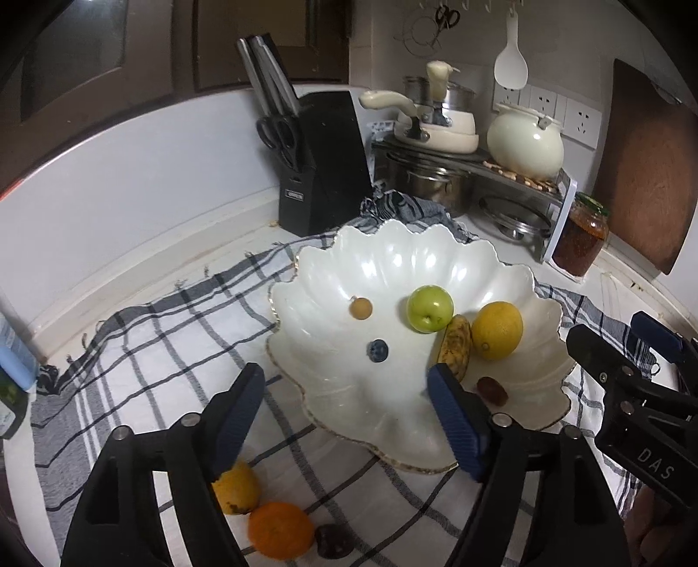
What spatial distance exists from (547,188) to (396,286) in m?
0.333

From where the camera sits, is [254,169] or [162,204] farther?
[254,169]

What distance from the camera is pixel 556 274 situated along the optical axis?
1.241 ft

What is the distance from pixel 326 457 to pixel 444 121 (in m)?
0.518

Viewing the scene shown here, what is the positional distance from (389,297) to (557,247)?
1.213 ft

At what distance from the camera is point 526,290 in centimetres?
25.5

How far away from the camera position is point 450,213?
1.591 ft

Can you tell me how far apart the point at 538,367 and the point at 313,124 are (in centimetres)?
38.7

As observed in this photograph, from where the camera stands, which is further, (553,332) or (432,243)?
(432,243)

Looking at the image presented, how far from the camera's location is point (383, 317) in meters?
0.288

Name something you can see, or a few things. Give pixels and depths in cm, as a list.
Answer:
- yellow citrus (497, 330): 21.5 cm
- white shell bowl (393, 266): 31.8 cm
- checked cloth (153, 349): 25.0 cm
- little blueberry (378, 350): 24.6 cm
- tiny brown fruit (361, 309): 28.1 cm
- yellow fruit (238, 489): 13.4 cm

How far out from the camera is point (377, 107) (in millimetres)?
305

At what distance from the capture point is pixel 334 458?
0.185 meters

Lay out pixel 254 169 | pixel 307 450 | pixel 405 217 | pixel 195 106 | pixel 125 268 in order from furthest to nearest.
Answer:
pixel 405 217
pixel 254 169
pixel 125 268
pixel 195 106
pixel 307 450

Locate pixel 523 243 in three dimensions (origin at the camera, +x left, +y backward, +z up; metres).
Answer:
(-0.358, -0.450, 0.107)

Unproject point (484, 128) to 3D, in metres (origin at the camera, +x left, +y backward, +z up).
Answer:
(-0.318, -0.469, 0.387)

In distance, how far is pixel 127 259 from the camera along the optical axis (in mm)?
300

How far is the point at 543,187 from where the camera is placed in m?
0.337
